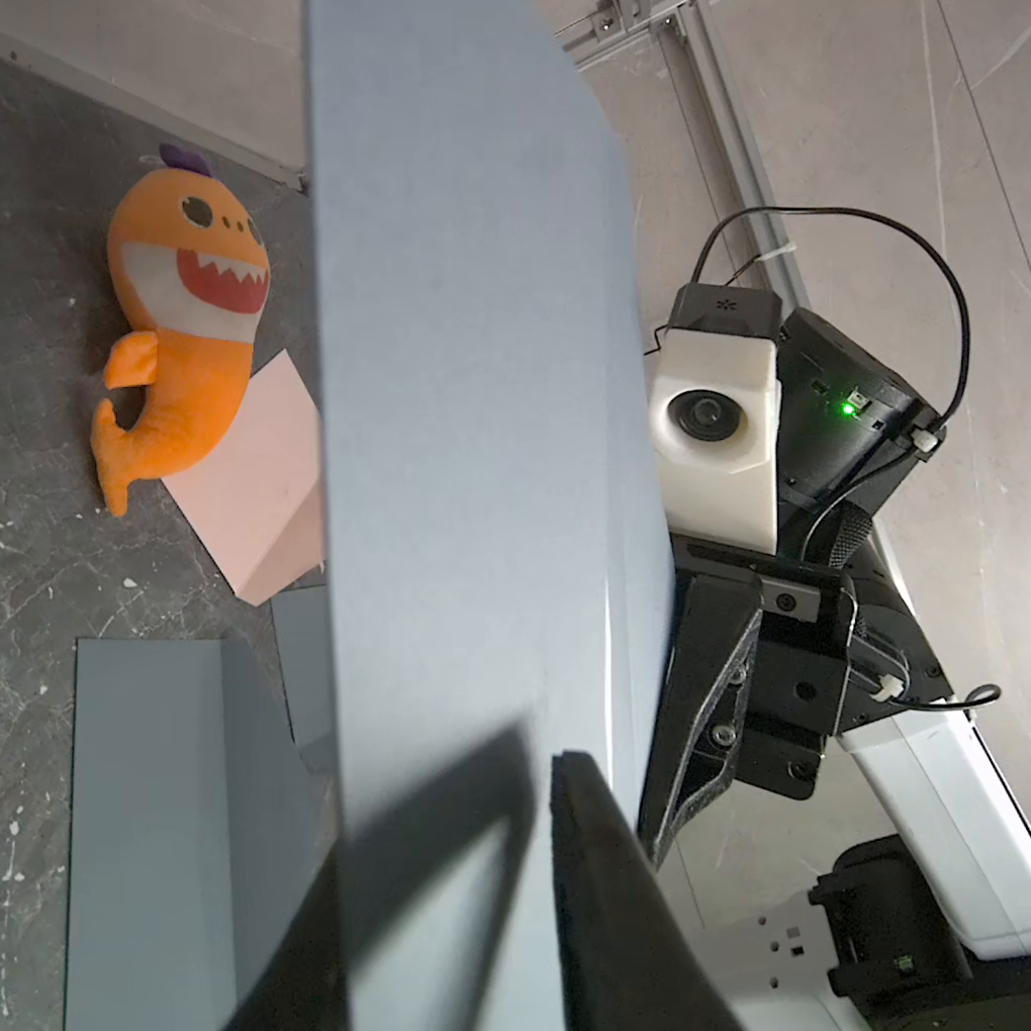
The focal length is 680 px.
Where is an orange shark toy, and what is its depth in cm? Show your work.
Position in the image: (184, 246)
Opposite edges: (170, 474), (197, 155)
Apparent size = √((197 - 170)² + (474 - 155)²) = 320 px
Real size ≈ 21.6 cm
Depth = focal length × real size / apparent size = 680 × 21.6 / 320 = 45.9 cm
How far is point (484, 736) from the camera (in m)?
0.084
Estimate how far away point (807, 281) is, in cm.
72.2
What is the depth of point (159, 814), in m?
0.395
